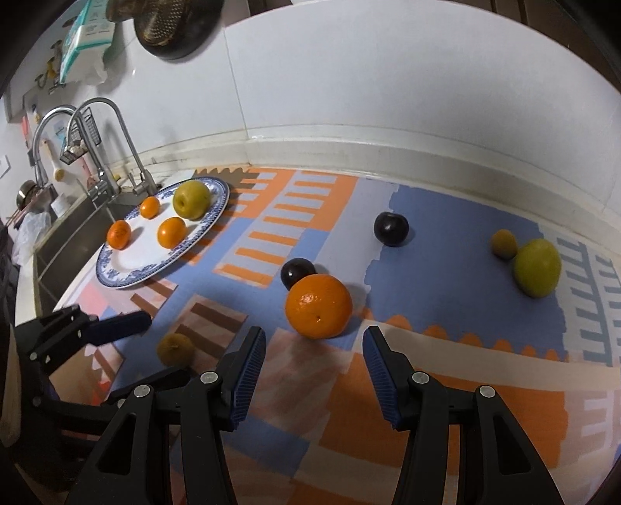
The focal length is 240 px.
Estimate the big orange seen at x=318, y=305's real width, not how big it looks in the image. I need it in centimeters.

4.0 cm

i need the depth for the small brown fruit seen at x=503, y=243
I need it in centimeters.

16.5 cm

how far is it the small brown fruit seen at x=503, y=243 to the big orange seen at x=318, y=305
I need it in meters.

0.176 m

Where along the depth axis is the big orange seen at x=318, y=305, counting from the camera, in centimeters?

13.2 cm

